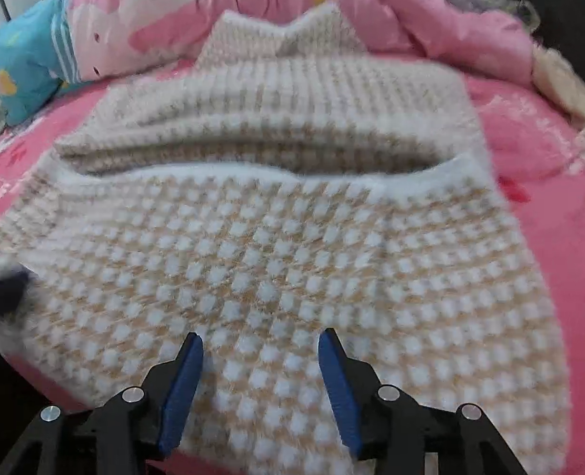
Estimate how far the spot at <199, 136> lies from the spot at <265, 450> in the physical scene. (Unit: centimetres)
roughly 18.9 centimetres
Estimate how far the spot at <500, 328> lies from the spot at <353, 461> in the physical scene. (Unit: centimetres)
roughly 8.4 centimetres
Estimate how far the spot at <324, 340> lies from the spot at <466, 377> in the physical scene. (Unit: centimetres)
roughly 6.4 centimetres
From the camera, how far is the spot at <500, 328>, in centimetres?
roughly 10.2 centimetres
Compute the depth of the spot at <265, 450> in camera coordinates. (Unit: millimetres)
roughly 88 millimetres
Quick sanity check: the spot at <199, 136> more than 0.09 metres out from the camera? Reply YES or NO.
YES
